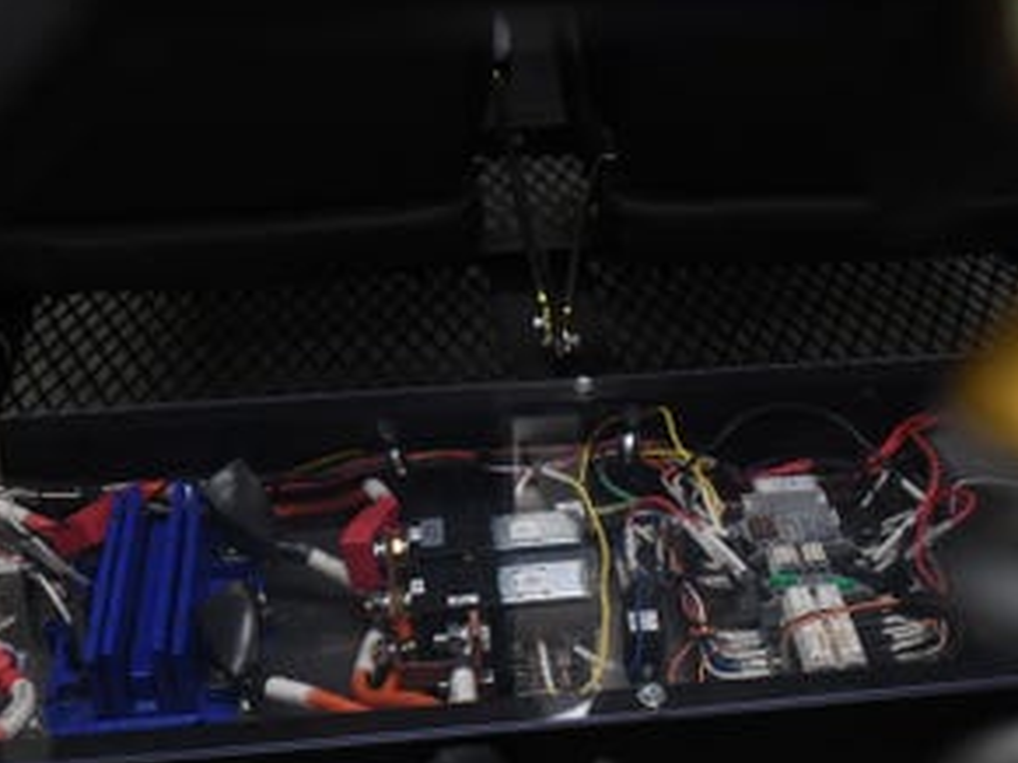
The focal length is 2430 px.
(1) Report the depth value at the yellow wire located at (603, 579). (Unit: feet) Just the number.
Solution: 3.9
